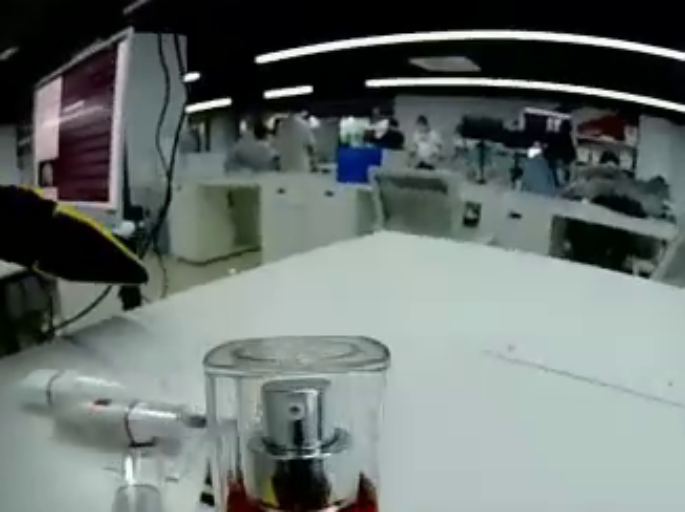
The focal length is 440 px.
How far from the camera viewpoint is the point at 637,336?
0.53 m

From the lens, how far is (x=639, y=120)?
4891 millimetres

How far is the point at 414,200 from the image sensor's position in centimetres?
207.9

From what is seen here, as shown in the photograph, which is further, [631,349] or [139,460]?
[631,349]

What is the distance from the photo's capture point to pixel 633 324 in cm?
57.6

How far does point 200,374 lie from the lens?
0.41 metres

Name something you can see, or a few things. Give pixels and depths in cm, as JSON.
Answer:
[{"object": "lit monitor", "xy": [78, 126], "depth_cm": 52.9}]

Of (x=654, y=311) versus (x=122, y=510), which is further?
(x=654, y=311)

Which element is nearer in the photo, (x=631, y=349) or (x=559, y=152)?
(x=631, y=349)

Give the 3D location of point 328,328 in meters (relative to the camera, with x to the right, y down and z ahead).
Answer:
(-0.017, 0.088, 0.538)

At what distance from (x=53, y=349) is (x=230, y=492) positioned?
505 mm

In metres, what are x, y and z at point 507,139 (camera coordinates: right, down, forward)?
(2.149, -1.588, 5.457)

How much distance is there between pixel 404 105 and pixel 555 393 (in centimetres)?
603.3

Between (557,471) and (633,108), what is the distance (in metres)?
6.39

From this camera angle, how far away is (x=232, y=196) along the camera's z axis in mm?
3824

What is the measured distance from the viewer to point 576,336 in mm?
526

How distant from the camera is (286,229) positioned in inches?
118.15

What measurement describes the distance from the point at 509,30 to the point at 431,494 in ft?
17.32
